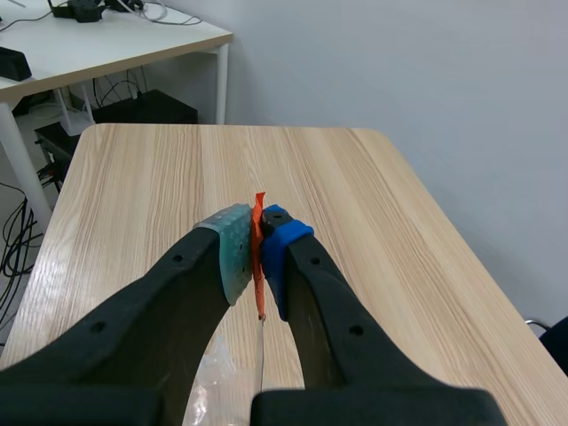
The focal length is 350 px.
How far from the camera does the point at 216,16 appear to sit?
3.516 ft

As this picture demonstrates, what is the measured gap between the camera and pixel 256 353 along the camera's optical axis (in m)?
0.36

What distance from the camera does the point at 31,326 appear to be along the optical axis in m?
0.35

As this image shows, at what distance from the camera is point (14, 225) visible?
3.365 feet

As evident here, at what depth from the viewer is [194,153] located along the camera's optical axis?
23.45 inches

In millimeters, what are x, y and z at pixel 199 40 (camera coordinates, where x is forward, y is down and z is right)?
(963, -478, -252)

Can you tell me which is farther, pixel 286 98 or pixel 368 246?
pixel 286 98

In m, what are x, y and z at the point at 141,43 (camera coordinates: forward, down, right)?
(0.889, -0.436, -0.383)

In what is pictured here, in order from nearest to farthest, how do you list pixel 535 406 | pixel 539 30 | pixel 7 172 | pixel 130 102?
1. pixel 535 406
2. pixel 539 30
3. pixel 130 102
4. pixel 7 172

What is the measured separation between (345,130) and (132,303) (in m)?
0.71

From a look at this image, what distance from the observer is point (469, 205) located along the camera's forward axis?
36.48 inches

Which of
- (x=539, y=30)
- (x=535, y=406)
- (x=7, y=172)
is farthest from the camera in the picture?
(x=7, y=172)

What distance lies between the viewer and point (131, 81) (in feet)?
4.05

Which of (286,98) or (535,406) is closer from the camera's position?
(535,406)

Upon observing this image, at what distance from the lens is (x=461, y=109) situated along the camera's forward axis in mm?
823

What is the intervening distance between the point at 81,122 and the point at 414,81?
2.994 ft

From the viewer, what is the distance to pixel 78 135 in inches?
38.21

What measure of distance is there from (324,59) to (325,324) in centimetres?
99.0

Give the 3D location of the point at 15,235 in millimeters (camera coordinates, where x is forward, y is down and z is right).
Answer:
(1028, 73, -823)

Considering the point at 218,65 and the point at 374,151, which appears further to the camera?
the point at 218,65

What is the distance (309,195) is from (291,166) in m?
0.08

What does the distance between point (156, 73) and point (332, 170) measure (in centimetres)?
98.2
